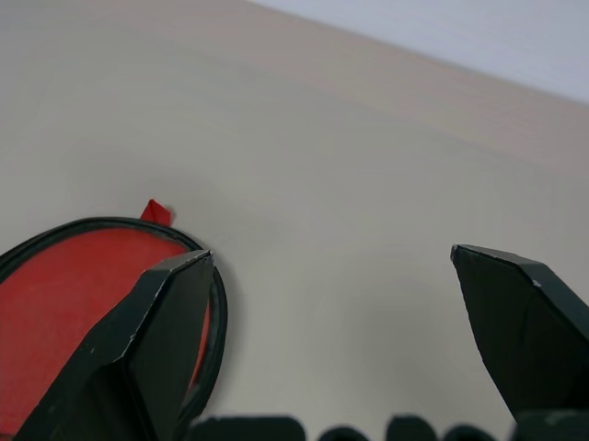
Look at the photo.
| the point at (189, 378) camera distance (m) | 0.083 |
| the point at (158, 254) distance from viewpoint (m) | 0.264 |
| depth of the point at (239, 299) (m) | 0.258 |
